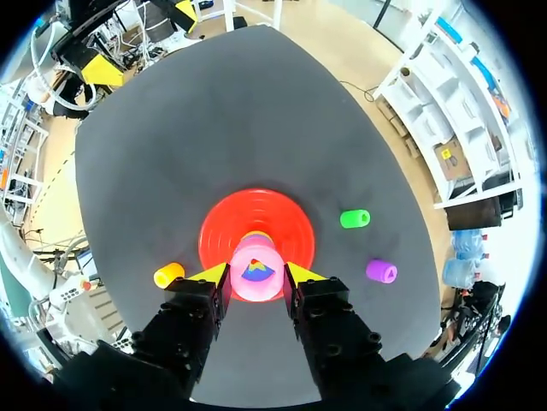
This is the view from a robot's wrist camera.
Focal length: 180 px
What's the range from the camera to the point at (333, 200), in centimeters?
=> approximately 28.3 cm
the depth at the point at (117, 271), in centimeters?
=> approximately 24.9 cm
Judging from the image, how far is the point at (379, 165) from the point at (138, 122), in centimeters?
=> approximately 50.8 cm
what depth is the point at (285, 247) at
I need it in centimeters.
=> approximately 24.6 cm
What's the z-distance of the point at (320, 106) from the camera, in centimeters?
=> approximately 30.9 cm
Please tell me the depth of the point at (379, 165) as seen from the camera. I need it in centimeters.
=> approximately 29.5 cm
